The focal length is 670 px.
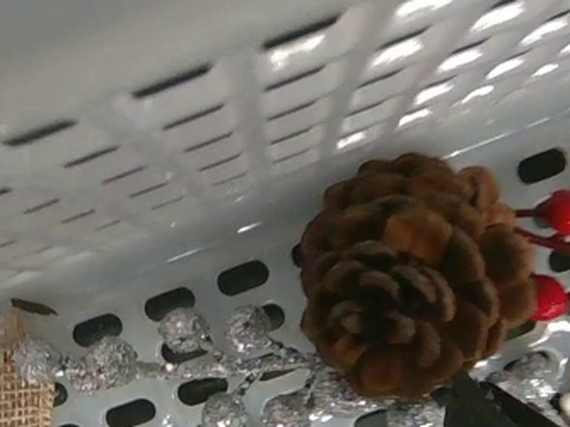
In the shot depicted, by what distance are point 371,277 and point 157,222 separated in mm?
38

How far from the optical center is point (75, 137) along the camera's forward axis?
55 mm

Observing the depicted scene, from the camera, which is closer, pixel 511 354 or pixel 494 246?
pixel 494 246

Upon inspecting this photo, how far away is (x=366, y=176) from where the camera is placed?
0.113m

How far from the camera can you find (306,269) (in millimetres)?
107

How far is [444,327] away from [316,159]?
3.3 cm

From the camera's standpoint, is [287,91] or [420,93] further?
[420,93]

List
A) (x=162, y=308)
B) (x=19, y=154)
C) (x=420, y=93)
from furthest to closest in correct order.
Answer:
(x=162, y=308) > (x=420, y=93) > (x=19, y=154)

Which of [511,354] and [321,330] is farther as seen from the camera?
[511,354]

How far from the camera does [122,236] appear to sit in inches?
4.44

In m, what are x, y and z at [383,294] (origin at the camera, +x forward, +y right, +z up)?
(0.097, 0.013, -0.011)

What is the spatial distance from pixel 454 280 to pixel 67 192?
0.191 ft

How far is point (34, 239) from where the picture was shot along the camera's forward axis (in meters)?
0.088

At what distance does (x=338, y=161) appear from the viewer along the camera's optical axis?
11.9 centimetres

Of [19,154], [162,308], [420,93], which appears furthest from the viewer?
[162,308]

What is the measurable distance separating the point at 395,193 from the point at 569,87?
1.70 inches

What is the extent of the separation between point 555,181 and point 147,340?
8.7 centimetres

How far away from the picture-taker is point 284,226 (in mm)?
134

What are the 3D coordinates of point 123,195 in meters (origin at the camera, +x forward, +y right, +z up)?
(0.082, -0.020, 0.002)

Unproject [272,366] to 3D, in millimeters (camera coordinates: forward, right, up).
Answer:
(128, -3, -29)

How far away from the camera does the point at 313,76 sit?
0.207 ft

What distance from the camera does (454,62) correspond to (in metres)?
0.081
